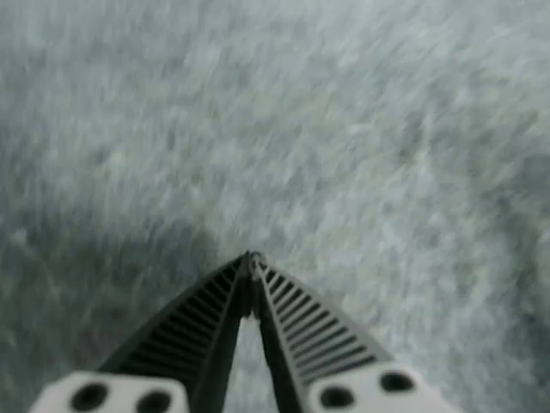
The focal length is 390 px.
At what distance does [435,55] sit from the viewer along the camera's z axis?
19.6cm

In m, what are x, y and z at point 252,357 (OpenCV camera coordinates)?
(-0.009, 0.056, 0.146)

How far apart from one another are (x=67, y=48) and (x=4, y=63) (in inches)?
1.02

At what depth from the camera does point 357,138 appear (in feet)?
0.583

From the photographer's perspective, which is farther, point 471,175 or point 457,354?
point 471,175

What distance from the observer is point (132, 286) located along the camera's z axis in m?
0.147

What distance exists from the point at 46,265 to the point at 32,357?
3.2 cm

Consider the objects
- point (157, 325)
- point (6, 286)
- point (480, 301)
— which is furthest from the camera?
point (480, 301)

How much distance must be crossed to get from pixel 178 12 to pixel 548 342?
21.9 centimetres

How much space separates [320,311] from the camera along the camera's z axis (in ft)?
0.327

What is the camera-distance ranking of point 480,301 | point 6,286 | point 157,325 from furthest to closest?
point 480,301
point 6,286
point 157,325

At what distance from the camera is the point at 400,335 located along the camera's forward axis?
0.512 ft

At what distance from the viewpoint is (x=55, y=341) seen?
0.138 meters

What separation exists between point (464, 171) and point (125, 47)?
0.538ft

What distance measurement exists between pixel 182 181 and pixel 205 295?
0.065 metres

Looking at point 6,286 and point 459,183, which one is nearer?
point 6,286

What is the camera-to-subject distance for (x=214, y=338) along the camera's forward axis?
9.2 centimetres

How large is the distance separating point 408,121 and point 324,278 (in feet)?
0.281

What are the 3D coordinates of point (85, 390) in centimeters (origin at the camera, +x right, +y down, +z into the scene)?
(-3.5, 3.4, 7.2)

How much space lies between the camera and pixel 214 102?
0.172m

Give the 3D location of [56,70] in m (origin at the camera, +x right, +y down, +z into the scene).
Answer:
(-0.093, -0.058, 0.166)

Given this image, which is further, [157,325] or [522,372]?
[522,372]

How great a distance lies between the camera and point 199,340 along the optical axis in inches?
3.58
